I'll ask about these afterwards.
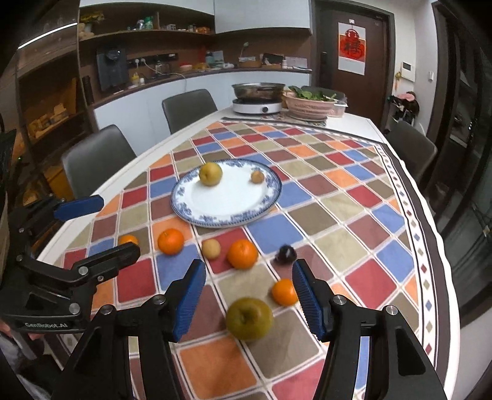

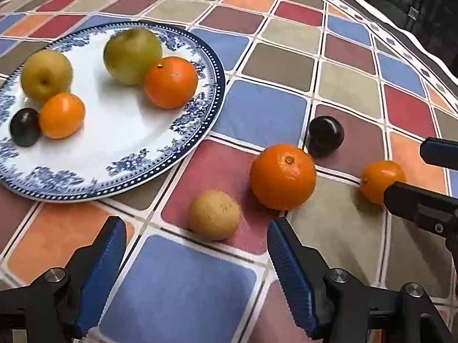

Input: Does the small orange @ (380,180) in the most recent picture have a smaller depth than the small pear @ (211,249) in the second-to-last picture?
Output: yep
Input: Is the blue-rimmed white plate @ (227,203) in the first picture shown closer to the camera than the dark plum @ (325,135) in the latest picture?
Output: nope
